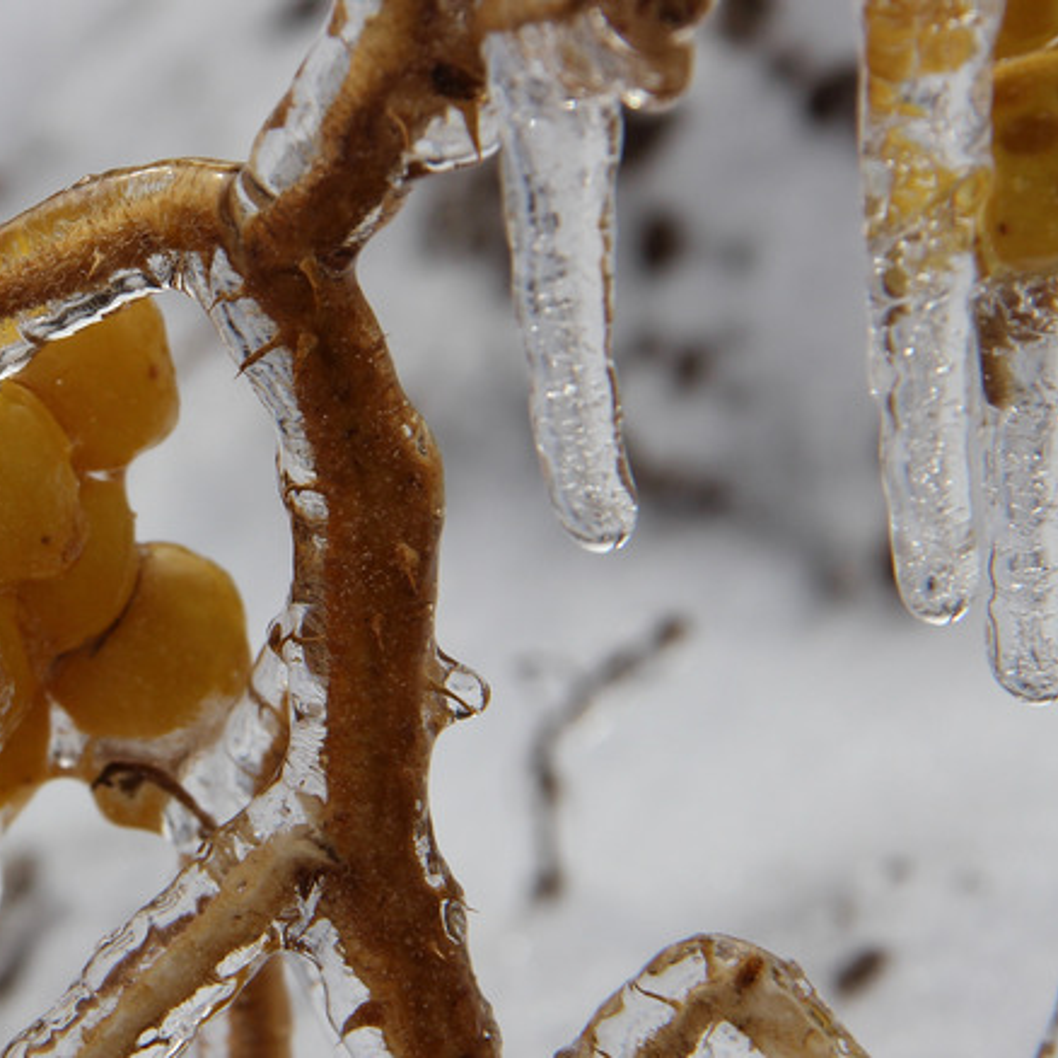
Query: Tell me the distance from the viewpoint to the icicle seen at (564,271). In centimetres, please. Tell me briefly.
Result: The camera is separated from the icicle seen at (564,271) by 11.2 cm.
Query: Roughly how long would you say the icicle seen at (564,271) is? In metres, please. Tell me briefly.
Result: Lengthwise, the icicle seen at (564,271) comes in at around 0.023 m.
